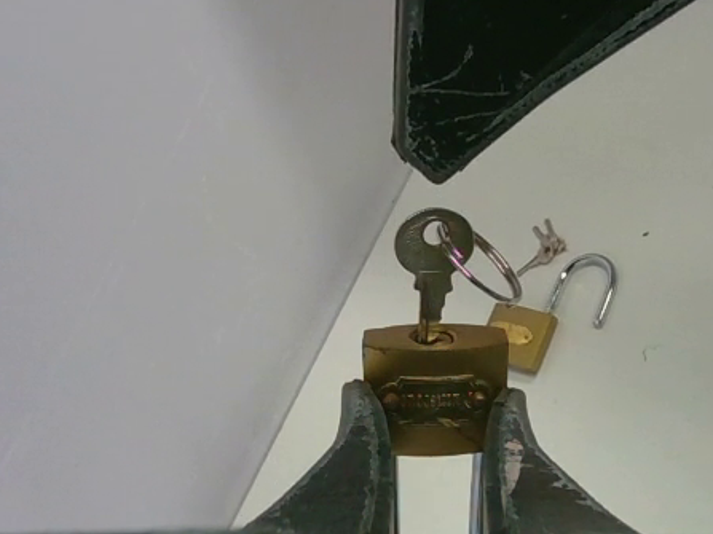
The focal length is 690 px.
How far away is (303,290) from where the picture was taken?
815 millimetres

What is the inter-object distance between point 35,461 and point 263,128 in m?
0.402

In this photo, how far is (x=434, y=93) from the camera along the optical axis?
125 mm

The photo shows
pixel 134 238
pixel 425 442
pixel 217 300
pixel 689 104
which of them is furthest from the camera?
pixel 217 300

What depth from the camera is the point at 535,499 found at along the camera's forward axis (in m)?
0.083

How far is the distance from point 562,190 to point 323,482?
22.46 inches

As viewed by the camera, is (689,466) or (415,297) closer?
(689,466)

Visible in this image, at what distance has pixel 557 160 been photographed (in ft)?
2.103

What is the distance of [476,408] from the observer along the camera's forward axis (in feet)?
0.440

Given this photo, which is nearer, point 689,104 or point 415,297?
point 689,104

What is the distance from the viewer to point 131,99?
69.5 cm

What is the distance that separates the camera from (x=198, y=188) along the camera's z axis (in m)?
0.738

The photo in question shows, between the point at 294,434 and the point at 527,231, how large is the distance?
348 mm

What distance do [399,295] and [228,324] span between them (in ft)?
0.628

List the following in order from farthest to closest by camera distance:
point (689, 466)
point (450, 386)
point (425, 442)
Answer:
point (689, 466) → point (450, 386) → point (425, 442)

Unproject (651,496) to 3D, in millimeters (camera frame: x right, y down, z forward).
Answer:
(197, 154, 430)

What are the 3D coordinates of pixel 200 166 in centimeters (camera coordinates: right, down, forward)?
(-15.5, -10.0, 73.6)

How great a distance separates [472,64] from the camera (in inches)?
4.79

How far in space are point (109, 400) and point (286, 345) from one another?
0.194 m

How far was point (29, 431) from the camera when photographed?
70.1 centimetres

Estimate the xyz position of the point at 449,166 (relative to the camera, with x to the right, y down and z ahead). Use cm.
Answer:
(1.8, -1.9, 13.5)

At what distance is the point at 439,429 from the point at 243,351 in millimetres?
696

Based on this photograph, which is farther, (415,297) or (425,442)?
(415,297)
